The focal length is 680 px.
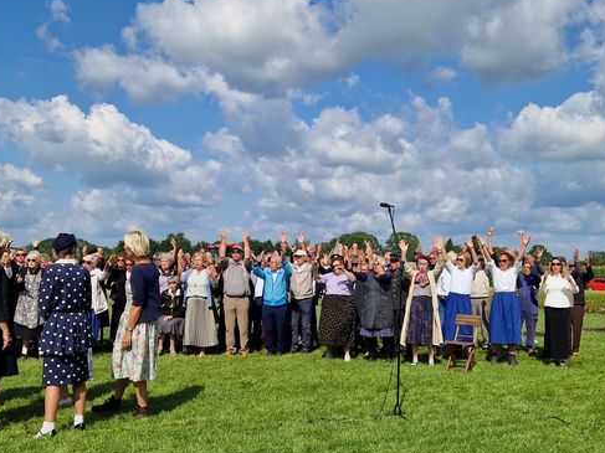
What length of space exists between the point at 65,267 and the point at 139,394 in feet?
6.30

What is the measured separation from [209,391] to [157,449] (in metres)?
3.28

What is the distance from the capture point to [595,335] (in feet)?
67.3

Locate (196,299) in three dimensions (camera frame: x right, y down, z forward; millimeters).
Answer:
(-2252, 1564, 14381)

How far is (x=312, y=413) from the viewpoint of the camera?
821 centimetres

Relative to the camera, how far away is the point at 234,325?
48.4 feet

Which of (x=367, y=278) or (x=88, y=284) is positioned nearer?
(x=88, y=284)

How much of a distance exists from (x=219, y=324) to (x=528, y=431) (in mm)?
9077

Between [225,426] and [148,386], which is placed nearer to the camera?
[225,426]

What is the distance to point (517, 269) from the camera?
528 inches

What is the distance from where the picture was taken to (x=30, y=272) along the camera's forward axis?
1242 cm

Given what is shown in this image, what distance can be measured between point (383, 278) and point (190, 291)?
4095 millimetres

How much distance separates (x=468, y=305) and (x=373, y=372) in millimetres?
2804

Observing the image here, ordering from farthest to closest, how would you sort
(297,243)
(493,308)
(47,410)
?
(297,243), (493,308), (47,410)

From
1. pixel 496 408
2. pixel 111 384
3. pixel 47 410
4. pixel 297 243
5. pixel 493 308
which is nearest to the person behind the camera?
pixel 47 410

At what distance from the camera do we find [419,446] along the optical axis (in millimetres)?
6747

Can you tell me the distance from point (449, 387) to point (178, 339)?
6.68 meters

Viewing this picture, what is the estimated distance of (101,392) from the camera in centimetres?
957

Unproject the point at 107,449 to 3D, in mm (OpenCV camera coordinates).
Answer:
(-1893, 2172, 6489)

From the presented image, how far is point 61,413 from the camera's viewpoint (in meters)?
8.03

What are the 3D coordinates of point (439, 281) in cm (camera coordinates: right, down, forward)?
(269, 109, 1369)

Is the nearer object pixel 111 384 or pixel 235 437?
pixel 235 437

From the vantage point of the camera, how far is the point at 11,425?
24.6 ft
